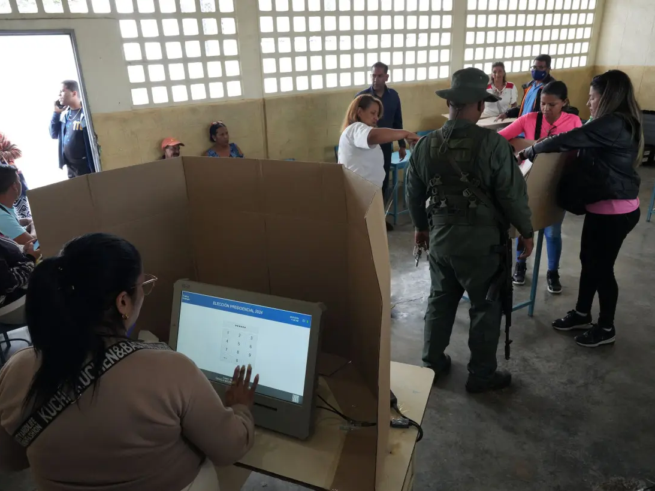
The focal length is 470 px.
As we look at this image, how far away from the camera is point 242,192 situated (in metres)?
1.40

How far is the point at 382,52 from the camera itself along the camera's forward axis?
16.7 ft

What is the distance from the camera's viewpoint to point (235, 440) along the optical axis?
0.96 meters

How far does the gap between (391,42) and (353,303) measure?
14.9 ft

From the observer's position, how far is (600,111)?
2.30m

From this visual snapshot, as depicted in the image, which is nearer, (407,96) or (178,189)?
(178,189)

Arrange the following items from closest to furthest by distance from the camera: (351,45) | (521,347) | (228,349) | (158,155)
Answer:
(228,349) → (521,347) → (158,155) → (351,45)

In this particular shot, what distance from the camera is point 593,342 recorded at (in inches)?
105

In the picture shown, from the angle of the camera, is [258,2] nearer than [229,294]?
No

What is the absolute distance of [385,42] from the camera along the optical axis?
5.08m

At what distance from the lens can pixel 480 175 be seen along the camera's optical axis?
6.30 feet

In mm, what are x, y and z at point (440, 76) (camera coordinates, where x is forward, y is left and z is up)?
(5668, -1342, 2013)

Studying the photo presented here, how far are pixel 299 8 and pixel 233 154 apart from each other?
162 centimetres

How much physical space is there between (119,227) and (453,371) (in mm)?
1876

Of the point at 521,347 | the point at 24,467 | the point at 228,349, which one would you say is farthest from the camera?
the point at 521,347

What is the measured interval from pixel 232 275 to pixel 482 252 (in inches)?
42.5

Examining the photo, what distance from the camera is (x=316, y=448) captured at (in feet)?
3.83

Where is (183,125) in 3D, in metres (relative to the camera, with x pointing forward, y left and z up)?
(4.07, 1.26, 1.05)

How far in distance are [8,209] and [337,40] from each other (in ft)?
11.4

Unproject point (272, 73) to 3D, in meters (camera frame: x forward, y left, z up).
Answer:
(4.51, 0.52, 1.65)

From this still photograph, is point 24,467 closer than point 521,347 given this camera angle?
Yes

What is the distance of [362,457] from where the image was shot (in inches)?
45.1

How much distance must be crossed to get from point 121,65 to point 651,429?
4074 millimetres
